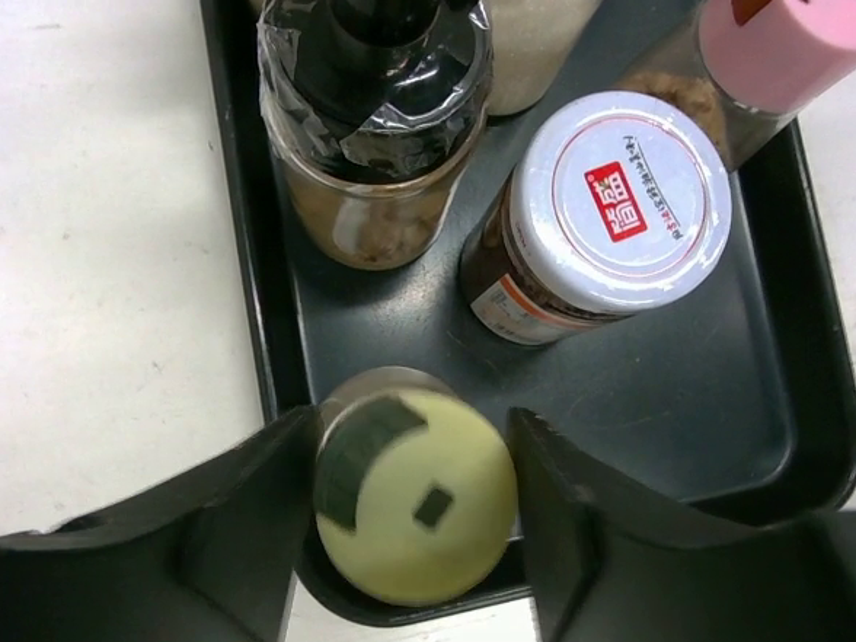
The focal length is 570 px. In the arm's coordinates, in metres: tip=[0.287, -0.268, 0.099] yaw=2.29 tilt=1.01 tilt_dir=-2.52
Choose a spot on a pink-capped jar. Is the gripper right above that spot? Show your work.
Pink-capped jar: pixel (741, 66)
Where the gripper would land: (410, 420)
Error right in the picture ≈ 0.099 m
Error up in the picture ≈ 0.107 m
Picture right, in the arm's axes = (cos(yaw), sin(yaw)) = (cos(2.29), sin(2.29)) = (-0.659, 0.752)
Picture up, in the arm's axes = (-sin(yaw), cos(yaw)) = (-0.752, -0.659)
Move = error right · picture right + error up · picture up = 0.099 · (-0.659, 0.752) + 0.107 · (-0.752, -0.659) = (-0.146, 0.004) m
Target = tip + move = (0.287, -0.268) + (-0.146, 0.004) = (0.141, -0.264) m
Distance to move = √((-0.146)² + 0.004²) = 0.146 m
Lined up (within 0.02 m)? 0.146 ≥ 0.02, so no
